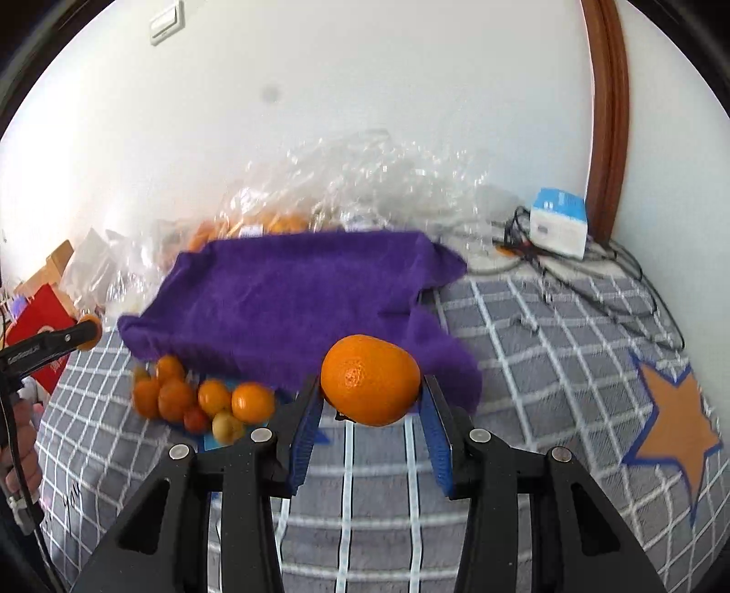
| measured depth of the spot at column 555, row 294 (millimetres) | 269 |
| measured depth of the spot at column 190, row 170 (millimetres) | 434 |
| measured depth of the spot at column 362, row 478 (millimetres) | 163 |
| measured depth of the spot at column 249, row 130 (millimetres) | 392 |
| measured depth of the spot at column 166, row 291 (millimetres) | 304 |
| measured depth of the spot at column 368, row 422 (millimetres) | 101 |
